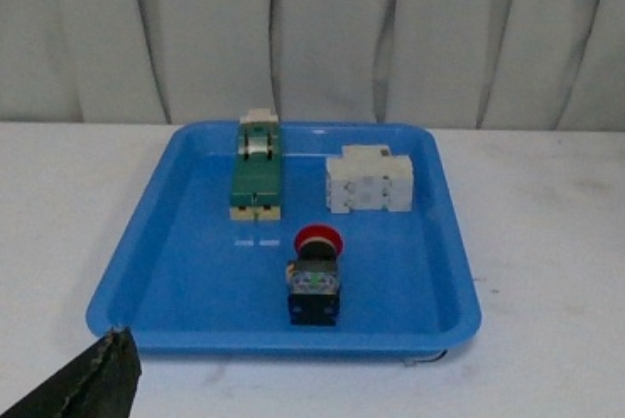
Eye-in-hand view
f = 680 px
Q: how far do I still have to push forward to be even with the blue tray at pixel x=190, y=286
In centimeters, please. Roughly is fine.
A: 34 cm from the fingertips.
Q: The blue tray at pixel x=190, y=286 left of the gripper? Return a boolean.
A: True
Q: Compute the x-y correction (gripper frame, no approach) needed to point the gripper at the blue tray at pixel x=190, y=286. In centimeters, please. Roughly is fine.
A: It's 12 cm left and 25 cm down in the gripper's frame.
